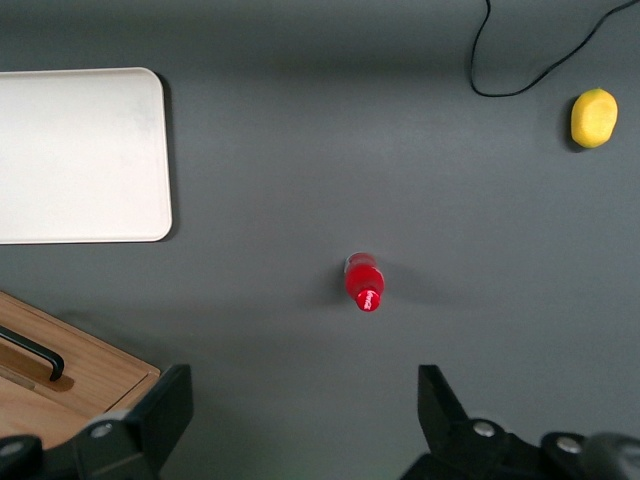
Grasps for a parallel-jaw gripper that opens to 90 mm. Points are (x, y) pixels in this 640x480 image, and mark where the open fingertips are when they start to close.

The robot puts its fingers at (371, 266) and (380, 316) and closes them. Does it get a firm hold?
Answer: Yes

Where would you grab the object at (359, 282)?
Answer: [[348, 313], [387, 274]]

